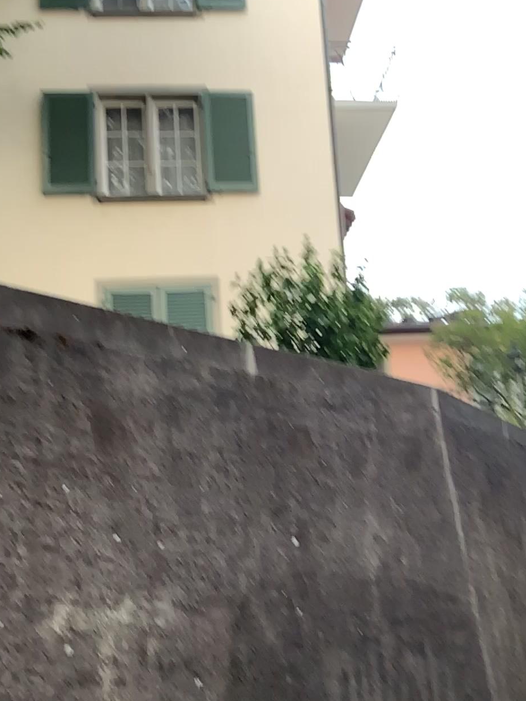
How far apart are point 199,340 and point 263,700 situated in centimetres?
143

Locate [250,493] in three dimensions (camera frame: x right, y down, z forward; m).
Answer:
(-0.05, 0.58, 3.71)

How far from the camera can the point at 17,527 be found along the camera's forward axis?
9.13 feet

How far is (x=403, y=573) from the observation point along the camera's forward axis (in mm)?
4397

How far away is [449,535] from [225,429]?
5.77 feet

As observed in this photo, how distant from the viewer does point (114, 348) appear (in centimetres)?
333

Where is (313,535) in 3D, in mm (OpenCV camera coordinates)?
(224, 810, 3950)

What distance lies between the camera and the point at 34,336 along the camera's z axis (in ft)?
10.0

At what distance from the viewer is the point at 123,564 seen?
3.06 metres

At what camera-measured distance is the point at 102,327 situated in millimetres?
3322

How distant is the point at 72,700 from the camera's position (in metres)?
2.73

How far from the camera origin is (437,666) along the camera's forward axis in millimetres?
4405

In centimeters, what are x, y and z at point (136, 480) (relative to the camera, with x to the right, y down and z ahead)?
(-45, 46, 323)

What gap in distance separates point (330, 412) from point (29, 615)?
199 centimetres

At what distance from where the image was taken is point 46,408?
3020 millimetres
